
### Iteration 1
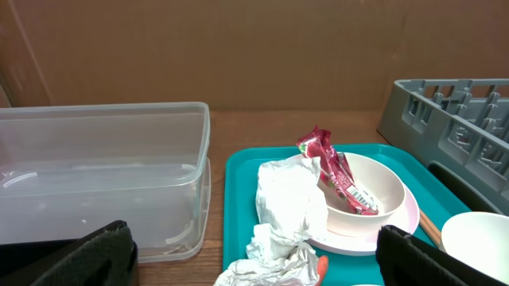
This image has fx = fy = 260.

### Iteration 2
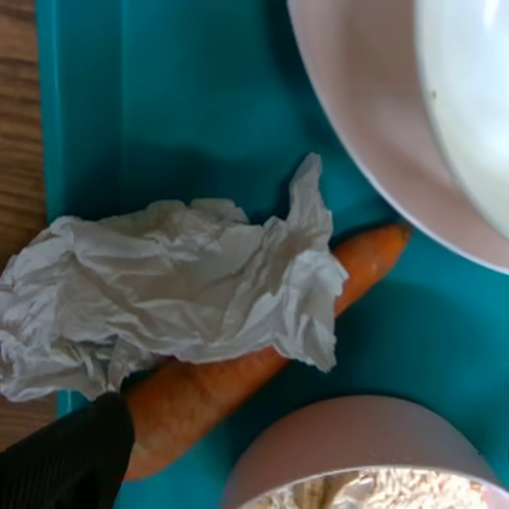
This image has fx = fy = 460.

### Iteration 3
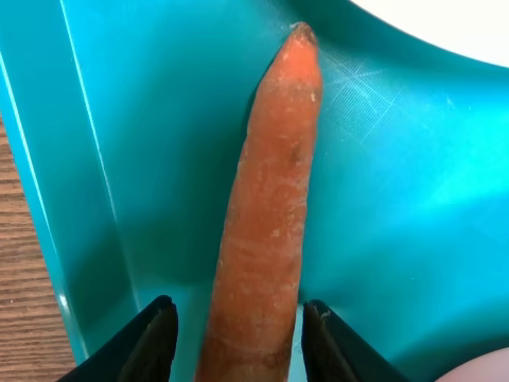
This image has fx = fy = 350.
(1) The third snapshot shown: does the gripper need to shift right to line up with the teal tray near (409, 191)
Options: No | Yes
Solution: Yes
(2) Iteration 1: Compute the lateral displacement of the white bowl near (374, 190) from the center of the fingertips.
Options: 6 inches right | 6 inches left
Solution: 6 inches right
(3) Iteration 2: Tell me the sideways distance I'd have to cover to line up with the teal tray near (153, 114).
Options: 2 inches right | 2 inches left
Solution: 2 inches left
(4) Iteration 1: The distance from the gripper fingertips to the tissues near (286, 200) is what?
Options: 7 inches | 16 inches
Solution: 7 inches
